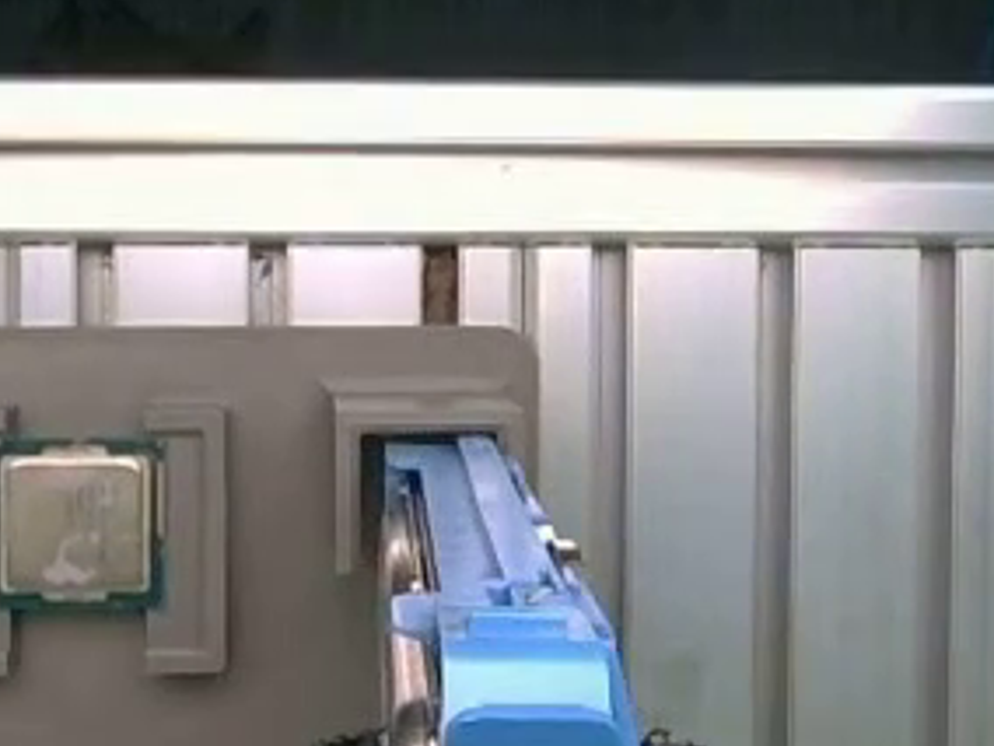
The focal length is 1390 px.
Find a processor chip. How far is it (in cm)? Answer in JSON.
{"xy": [75, 506], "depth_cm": 29.9}
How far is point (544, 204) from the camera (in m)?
0.324
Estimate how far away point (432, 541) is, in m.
0.193
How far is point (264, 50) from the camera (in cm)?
113.0
